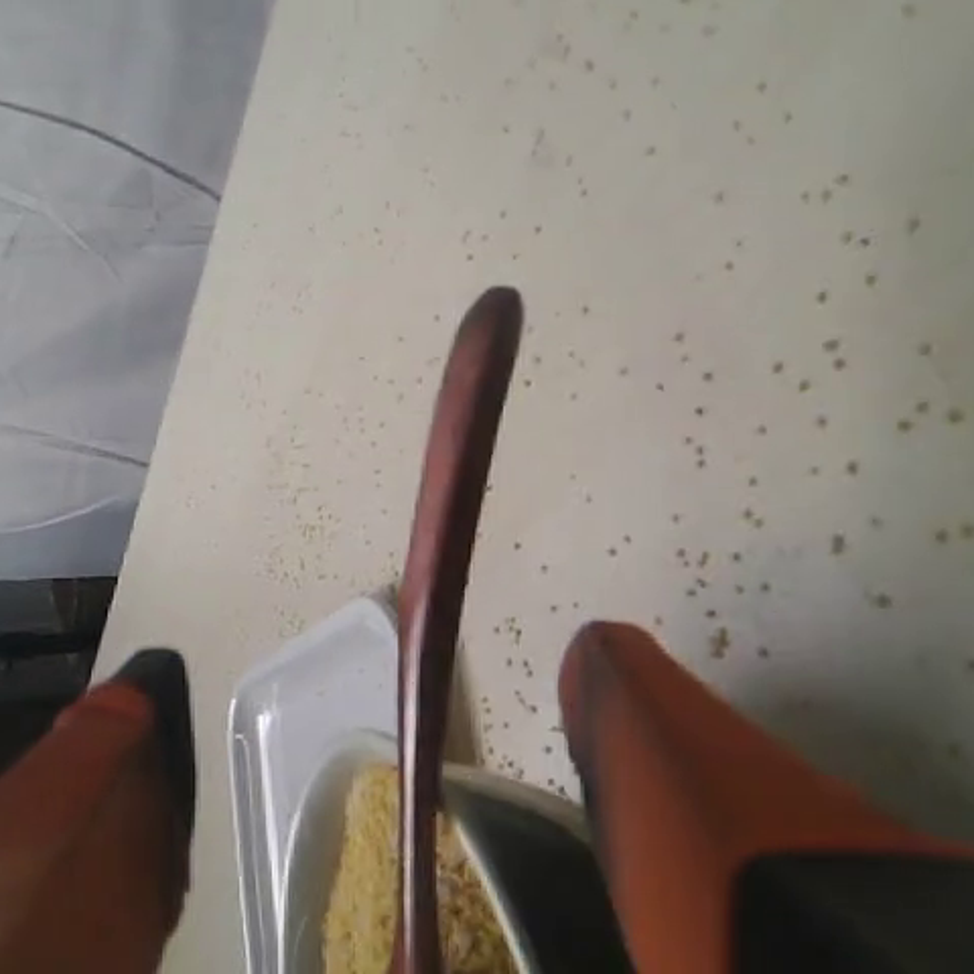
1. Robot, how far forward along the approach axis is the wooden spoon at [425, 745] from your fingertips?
2.0 centimetres.
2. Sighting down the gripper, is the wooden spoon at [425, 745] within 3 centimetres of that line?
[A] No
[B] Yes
[B]
